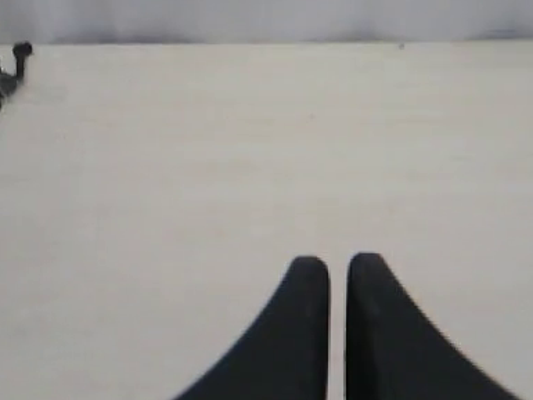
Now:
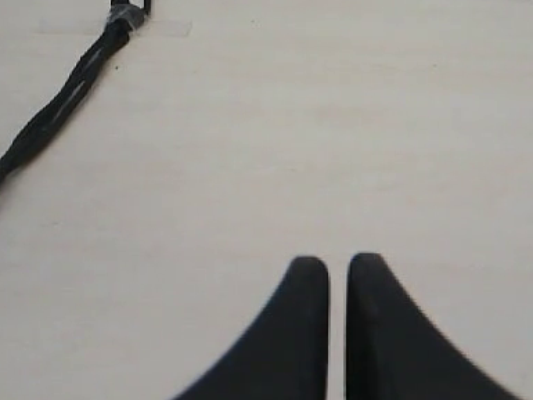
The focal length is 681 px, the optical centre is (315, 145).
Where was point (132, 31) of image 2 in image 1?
[3, 98]
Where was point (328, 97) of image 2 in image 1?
[210, 154]
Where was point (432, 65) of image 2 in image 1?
[310, 117]
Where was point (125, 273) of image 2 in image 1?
[1, 353]
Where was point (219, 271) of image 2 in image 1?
[102, 341]
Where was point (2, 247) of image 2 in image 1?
out of view
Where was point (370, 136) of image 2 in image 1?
[252, 190]
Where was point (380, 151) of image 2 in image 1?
[262, 204]
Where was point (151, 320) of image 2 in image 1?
out of view
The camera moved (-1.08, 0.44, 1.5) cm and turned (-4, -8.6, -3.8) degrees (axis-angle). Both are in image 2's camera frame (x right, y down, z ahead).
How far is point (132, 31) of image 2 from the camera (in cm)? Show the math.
Same point in image 1: (3, 98)
Lens distortion: small
Without the rotation = (3, 98) rotated by (4, 8.6, 3.8) degrees = (123, 37)
Shift in x = 123 - 132 = -9 px, too small to triangulate
Estimated depth ≈ 62.5 cm
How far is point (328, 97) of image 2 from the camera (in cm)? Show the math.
Same point in image 1: (210, 154)
Lens distortion: small
Without the rotation = (210, 154) rotated by (4, 8.6, 3.8) degrees = (314, 103)
Shift in x = 314 - 328 = -14 px
Pixels from centre = 314 - 315 = -1 px
Depth = (focal length * move right - pixels from centre * move ahead) / shift = (681 * (-1.08) - (-1) * 1.5) / (-14) = (-735.48 - (-1.5)) / (-14) = -733.98 / (-14) = 52.4 cm
